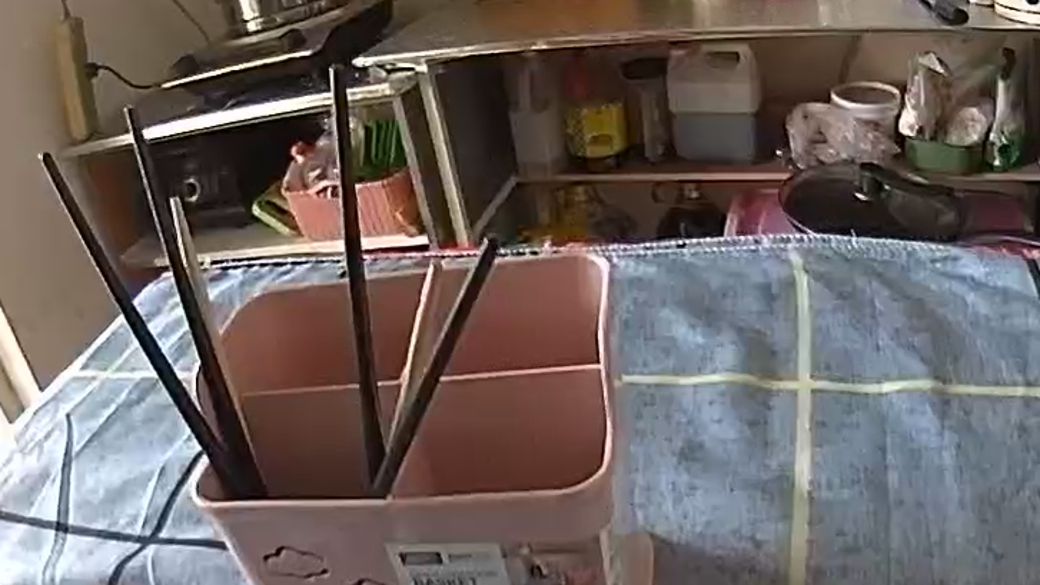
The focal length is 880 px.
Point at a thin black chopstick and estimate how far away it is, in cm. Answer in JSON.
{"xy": [384, 475], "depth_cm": 26.8}
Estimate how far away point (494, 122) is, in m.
1.53
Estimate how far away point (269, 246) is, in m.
1.50
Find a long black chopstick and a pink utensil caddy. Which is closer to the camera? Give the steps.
Long black chopstick: pixel (209, 442), depth ≈ 30.2 cm
Pink utensil caddy: pixel (504, 508), depth ≈ 27.0 cm
Compare the depths: 27.0 < 30.2
Closer: pink utensil caddy
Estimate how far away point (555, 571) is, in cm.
28.6
